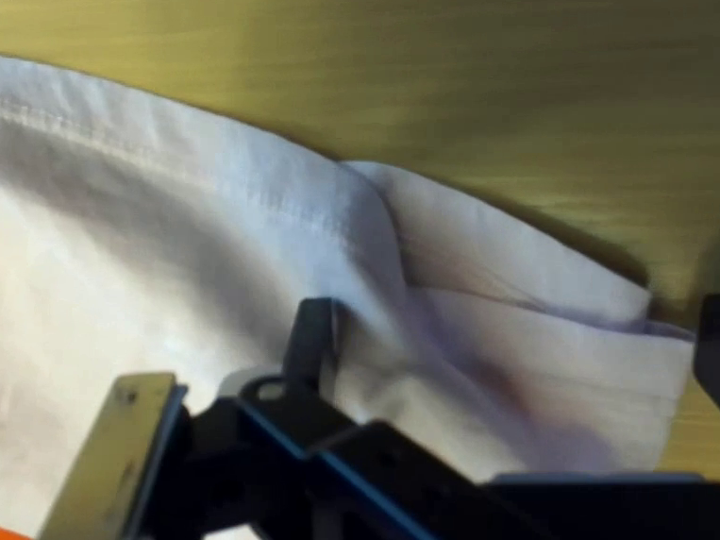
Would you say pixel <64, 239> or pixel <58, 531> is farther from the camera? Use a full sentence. In terms of distance to the camera, between pixel <64, 239> and pixel <58, 531> the larger belongs to pixel <64, 239>.
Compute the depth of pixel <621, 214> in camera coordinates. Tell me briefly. The camera's distance to pixel <621, 214> comes out to 16.1 cm.
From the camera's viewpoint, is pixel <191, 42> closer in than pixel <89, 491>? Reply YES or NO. NO
